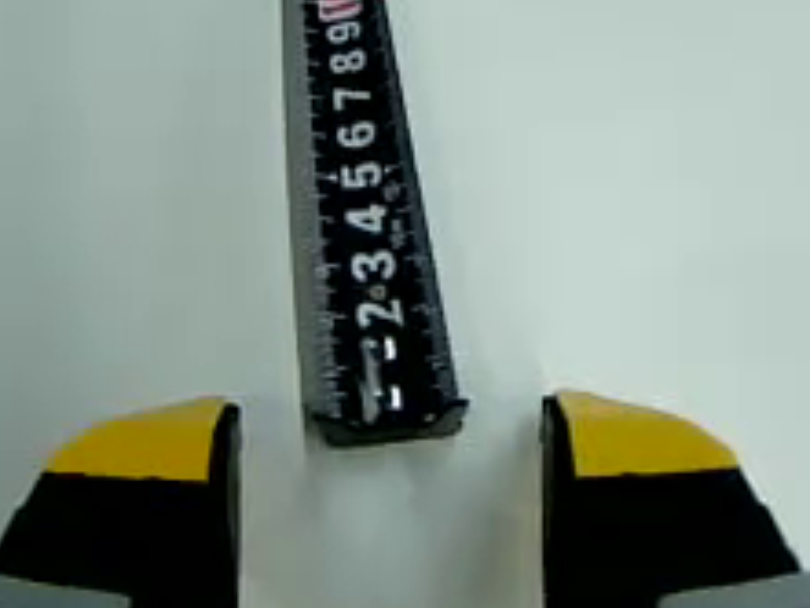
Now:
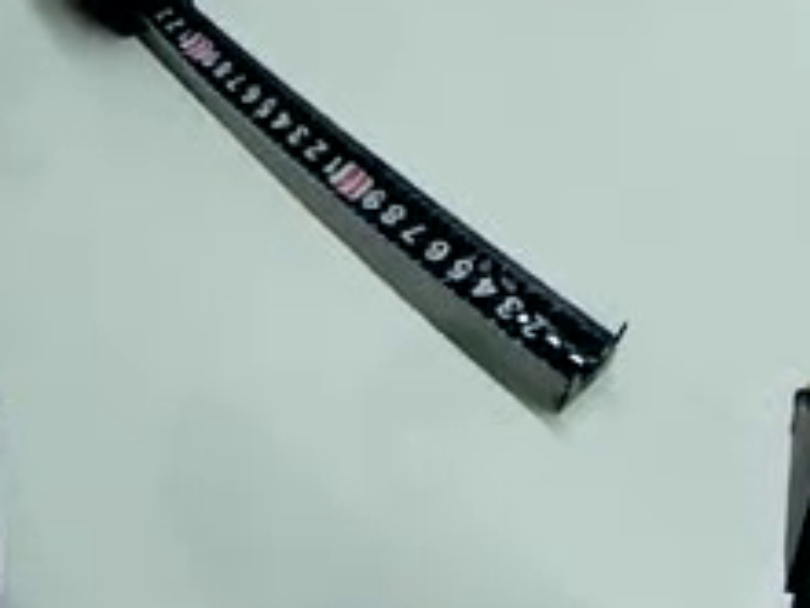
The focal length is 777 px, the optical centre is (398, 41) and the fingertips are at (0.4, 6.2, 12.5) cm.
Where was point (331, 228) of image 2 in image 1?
[282, 50]
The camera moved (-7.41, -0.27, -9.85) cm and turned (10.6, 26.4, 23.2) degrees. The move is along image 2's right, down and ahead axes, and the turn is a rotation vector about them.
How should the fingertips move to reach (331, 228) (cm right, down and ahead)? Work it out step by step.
Match in image 1: (282, 50)
Lens distortion: small
Without the rotation = (282, 50) rotated by (-10.6, -26.4, -23.2) degrees = (-92, 351)
Parallax in x = -92 - 331 = -423 px
Pixels from centre = -92 - 398 = -490 px
Depth = (focal length · move right - pixels from centre · move ahead) / parallax = (777 · (-7.41) - (-490) · (-9.85)) / (-423) = (-5757.57 - 4826.5) / (-423) = -10584.07 / (-423) = 25.0 cm
Right of the camera ≈ -2.2 cm
Down from the camera ≈ 6.2 cm
Offset = (right, down, depth) - fingertips = (-2.2, 6.2, 25.0) - (0.4, 6.2, 12.5) = (-2.6, 0.0, 12.5) cm
If I closed now, would that point be between the fingertips? no
